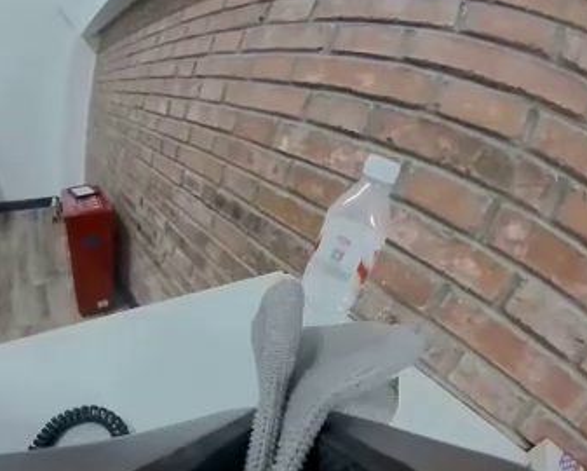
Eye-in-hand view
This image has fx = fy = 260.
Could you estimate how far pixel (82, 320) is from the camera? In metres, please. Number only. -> 1.012
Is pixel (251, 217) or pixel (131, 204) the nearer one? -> pixel (251, 217)
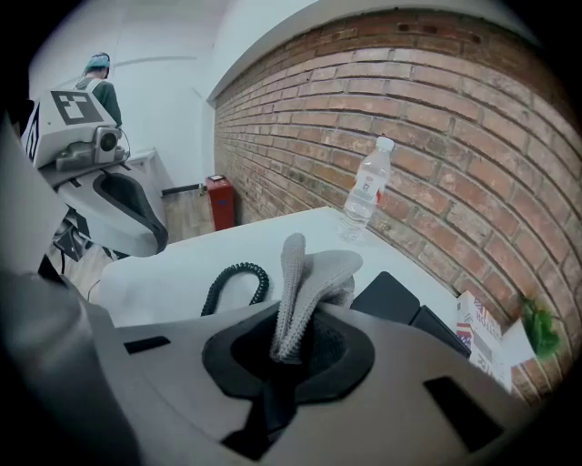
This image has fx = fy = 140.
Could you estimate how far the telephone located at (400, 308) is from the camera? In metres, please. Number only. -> 0.085
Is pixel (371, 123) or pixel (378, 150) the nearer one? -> pixel (378, 150)
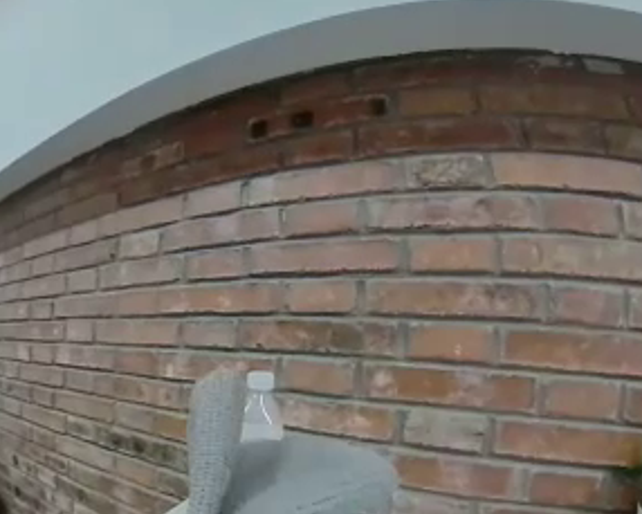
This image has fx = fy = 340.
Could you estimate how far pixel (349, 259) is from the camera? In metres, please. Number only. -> 0.517
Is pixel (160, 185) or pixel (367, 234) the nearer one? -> pixel (367, 234)
